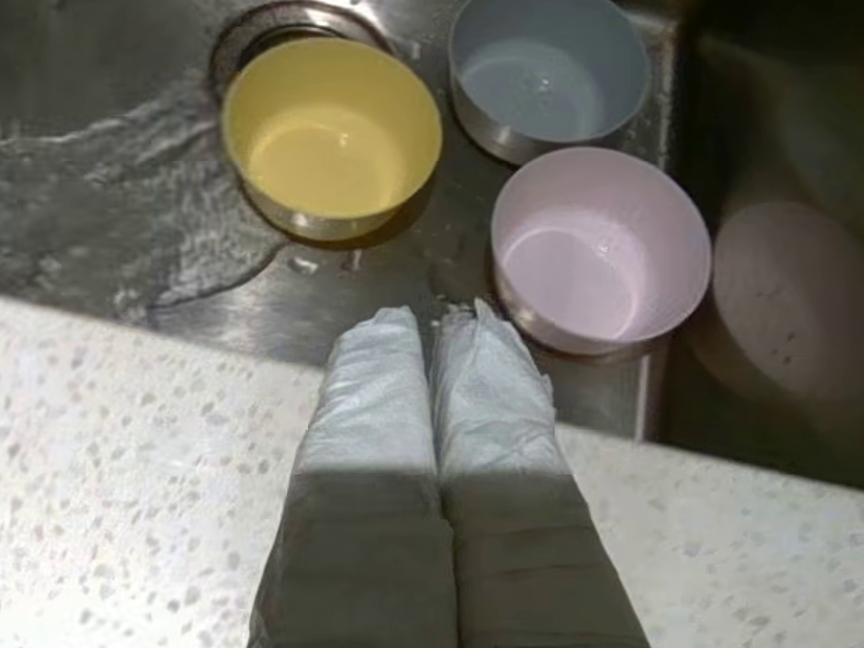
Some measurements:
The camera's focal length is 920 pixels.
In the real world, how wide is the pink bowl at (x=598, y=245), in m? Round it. 0.11m or so.
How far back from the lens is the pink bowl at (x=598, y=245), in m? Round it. Close to 0.47m.
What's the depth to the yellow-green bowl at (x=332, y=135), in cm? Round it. Maybe 49cm.
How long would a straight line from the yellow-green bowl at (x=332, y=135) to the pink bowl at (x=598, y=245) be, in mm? Looks like 153mm.
